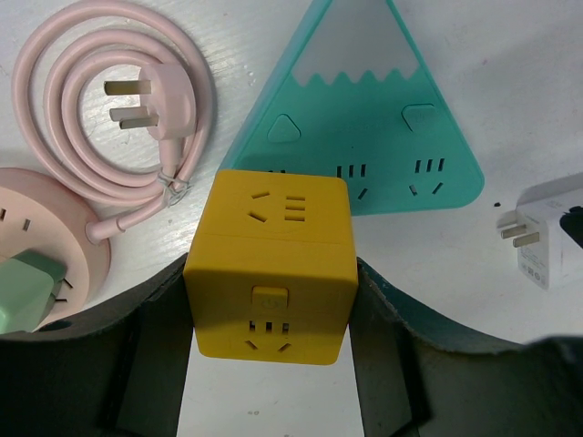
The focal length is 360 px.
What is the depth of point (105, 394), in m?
0.07
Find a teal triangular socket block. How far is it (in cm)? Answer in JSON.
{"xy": [351, 108], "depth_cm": 16.8}
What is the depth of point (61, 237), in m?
0.20
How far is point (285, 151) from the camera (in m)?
0.18
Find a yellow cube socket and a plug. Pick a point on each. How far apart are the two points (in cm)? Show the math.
Yellow cube socket: at (271, 279), depth ≈ 11.7 cm
Plug: at (545, 234), depth ≈ 21.4 cm
Difference across the image ≈ 16.1 cm
Depth difference = 21.4 - 11.7 = 9.7 cm
Total distance = √(difference across the image² + depth difference²) = √(16.1² + 9.7²) = 18.8 cm
